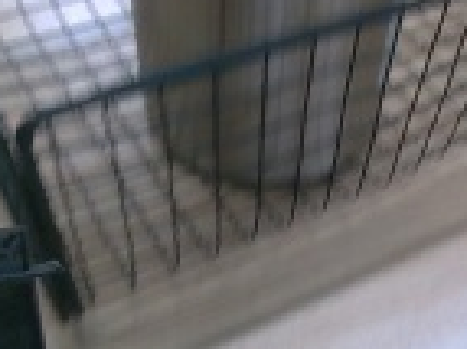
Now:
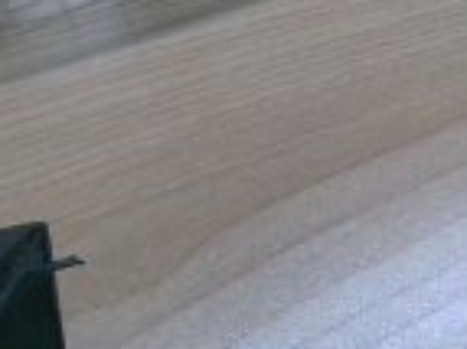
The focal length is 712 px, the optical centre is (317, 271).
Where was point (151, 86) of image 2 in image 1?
out of view
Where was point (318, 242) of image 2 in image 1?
out of view
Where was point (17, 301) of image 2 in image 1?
on the gripper
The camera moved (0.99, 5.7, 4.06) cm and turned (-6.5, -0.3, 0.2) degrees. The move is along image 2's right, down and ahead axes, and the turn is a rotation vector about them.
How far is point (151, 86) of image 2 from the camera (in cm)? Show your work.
Same point in image 1: out of view, so can't triangulate
Depth by eye ≈ 16.3 cm
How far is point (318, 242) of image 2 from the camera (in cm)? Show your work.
Same point in image 1: out of view, so can't triangulate
Depth by eye ≈ 14.6 cm
